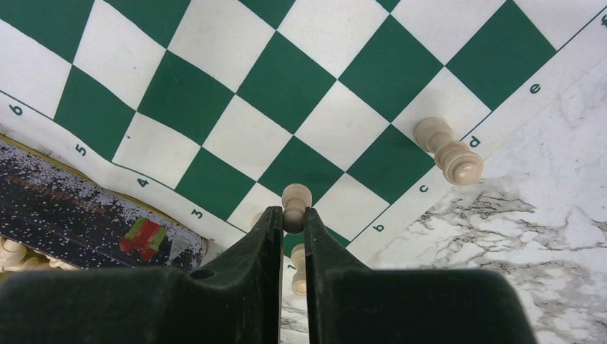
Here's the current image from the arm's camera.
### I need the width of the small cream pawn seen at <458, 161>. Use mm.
14

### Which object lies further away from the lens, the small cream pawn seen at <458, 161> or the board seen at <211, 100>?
board

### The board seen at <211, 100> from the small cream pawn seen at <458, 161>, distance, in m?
0.120

